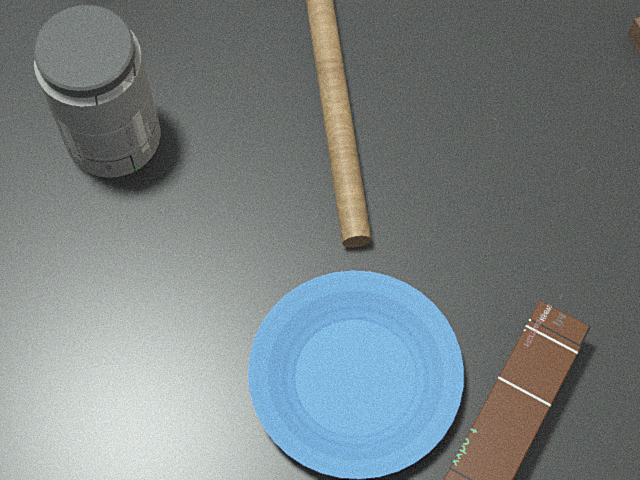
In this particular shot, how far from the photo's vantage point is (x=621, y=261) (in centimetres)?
101.3

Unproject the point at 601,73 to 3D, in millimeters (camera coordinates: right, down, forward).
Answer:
(255, -151, 1084)

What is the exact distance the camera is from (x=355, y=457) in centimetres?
93.5

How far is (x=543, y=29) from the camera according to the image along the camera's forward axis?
1.10 metres

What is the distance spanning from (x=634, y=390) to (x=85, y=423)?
0.44 meters

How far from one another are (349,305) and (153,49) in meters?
0.31

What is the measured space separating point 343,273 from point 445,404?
13.6cm

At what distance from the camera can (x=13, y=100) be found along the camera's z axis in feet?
3.52

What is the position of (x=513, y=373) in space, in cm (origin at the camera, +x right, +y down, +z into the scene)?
(15.2, 10.5, 93.9)

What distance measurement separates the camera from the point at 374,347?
979 mm

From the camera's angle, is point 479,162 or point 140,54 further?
point 479,162

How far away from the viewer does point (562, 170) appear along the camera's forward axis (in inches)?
41.18

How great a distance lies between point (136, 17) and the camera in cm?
110.5

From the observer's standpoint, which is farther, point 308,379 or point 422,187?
point 422,187

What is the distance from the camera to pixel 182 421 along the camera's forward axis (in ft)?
3.15

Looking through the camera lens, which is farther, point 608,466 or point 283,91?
point 283,91

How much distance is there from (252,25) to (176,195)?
7.21 inches
